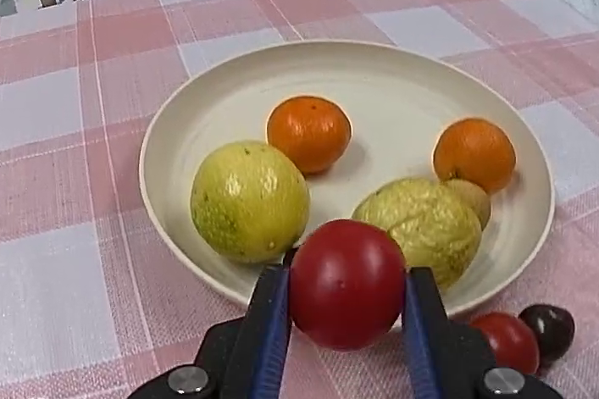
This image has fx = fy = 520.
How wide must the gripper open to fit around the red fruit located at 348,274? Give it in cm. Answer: Approximately 2.6 cm
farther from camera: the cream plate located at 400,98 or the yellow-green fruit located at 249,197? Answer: The cream plate
